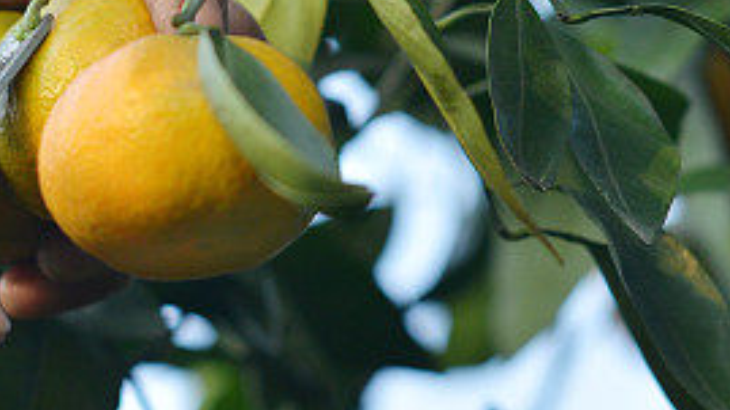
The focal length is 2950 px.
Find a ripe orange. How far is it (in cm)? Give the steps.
Position in the image: (164, 164)
Endpoints: (52, 109), (302, 229)
Apparent size = √((302 - 52)² + (229 - 109)²) = 277 px
True size ≈ 5.5 cm
Depth = focal length × true size / apparent size = 2950 × 5.5 / 277 = 58.6 cm
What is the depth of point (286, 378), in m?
0.958
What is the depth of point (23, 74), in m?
0.631
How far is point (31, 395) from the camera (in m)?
0.740
